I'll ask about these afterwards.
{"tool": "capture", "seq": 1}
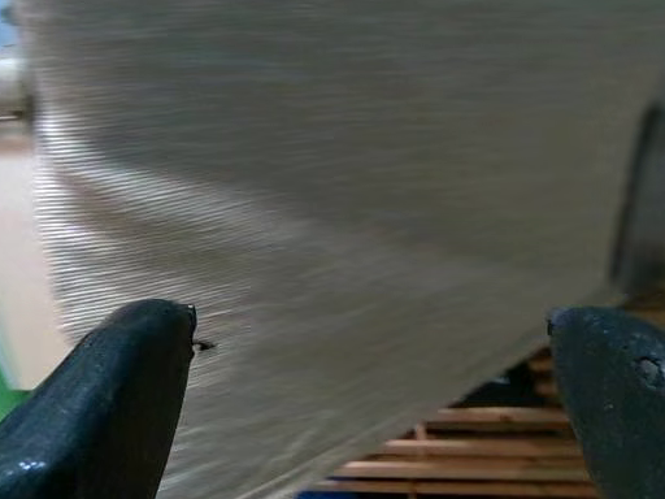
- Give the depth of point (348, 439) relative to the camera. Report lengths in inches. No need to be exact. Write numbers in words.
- Ten inches.
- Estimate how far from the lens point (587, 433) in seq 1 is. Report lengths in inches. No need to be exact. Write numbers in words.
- Three inches.
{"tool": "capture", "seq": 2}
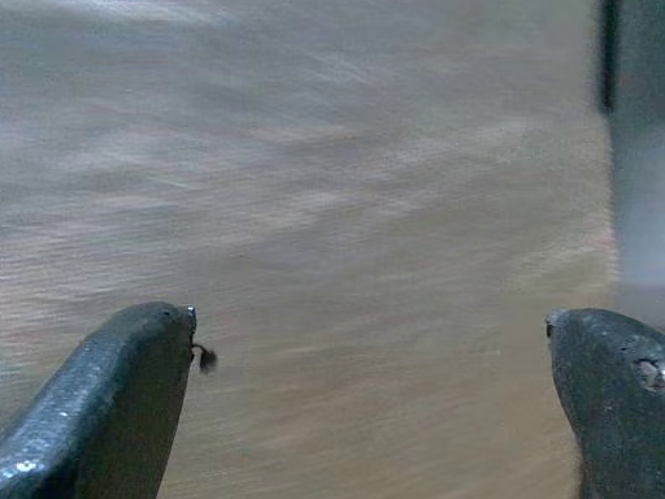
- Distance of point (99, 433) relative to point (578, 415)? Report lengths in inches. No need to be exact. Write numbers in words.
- Three inches.
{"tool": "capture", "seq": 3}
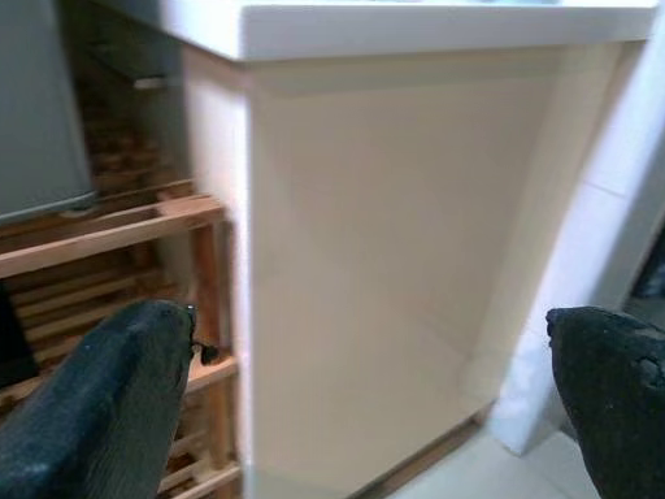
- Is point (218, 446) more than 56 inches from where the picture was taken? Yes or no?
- No.
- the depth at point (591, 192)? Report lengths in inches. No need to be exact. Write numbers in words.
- Thirty-one inches.
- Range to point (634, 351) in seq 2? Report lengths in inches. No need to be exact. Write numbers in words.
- Three inches.
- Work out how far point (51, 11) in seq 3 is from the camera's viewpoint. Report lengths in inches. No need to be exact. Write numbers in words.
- Thirteen inches.
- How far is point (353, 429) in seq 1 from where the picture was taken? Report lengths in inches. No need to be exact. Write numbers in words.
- Ten inches.
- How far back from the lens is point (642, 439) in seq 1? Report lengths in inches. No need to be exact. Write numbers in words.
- Three inches.
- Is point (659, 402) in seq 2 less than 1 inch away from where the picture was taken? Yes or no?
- No.
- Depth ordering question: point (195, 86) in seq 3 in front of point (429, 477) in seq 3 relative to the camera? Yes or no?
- Yes.
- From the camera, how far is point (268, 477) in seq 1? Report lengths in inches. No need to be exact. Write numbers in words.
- Nine inches.
